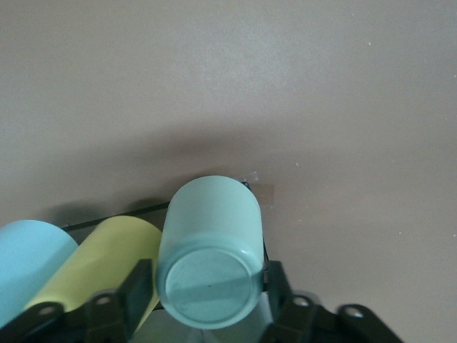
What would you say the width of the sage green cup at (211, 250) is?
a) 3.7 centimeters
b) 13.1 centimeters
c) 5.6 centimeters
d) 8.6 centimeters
c

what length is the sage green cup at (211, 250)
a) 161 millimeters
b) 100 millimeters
b

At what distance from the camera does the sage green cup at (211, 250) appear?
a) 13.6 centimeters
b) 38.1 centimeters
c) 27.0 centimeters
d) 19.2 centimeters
a

